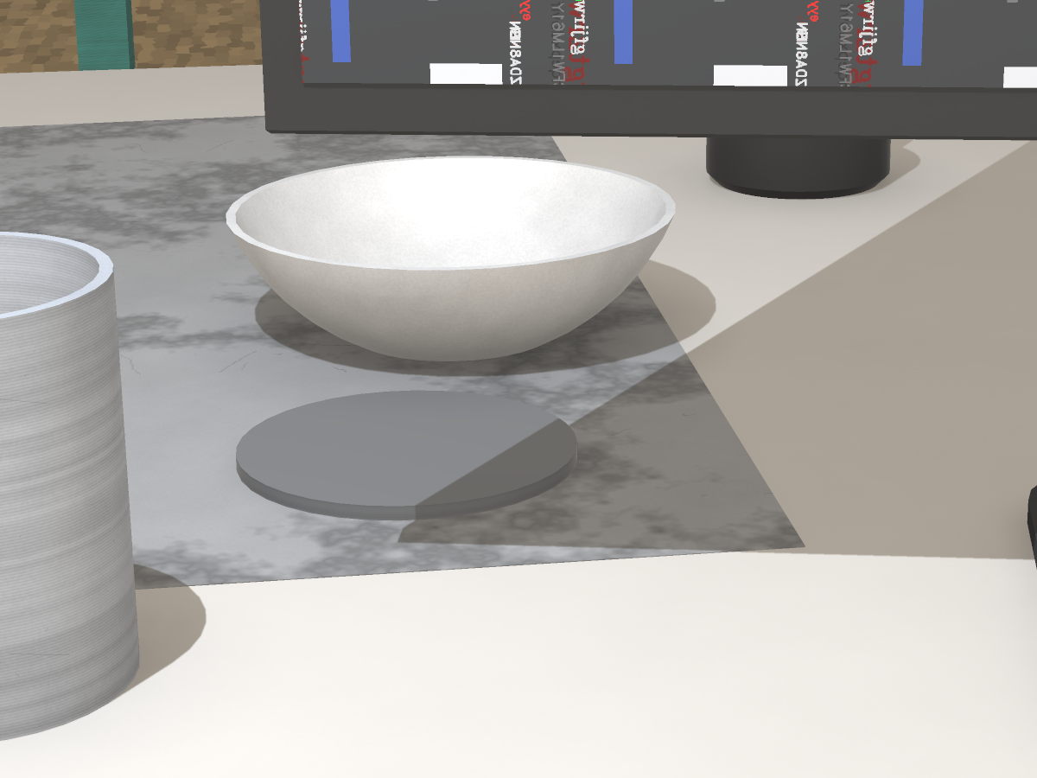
true distance the bowl at <451, 233> to the surface at <489, 139>: 21.4 centimeters
more remote of the bowl at <451, 233> and the coaster at <406, 455>: The bowl
closer one (the surface at <486, 349>, the surface at <73, 486>): The surface at <73, 486>
additional distance the surface at <489, 139> beyond the surface at <635, 246>: 30.4 centimeters
the surface at <298, 266> camera distance: 77.6 centimeters
range to the surface at <428, 497>: 68.4 centimeters
the surface at <400, 419> range from camera: 74.3 centimeters
